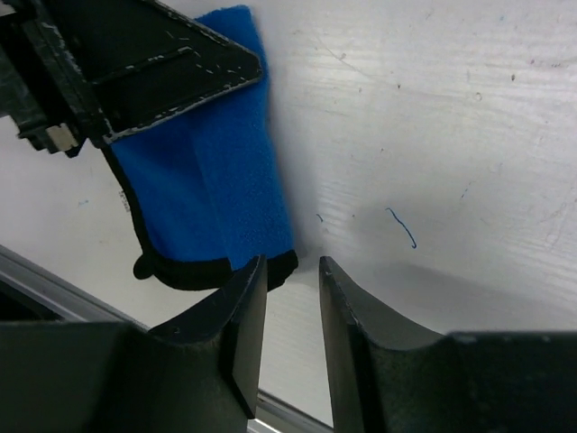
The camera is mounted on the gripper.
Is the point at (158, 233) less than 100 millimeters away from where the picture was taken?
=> No.
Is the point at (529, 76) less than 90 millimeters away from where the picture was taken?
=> No.
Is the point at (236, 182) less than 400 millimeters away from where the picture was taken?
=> Yes.
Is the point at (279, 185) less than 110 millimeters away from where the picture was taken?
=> No.
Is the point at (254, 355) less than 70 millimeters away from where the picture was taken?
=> No.
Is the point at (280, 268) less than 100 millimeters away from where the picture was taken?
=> No.
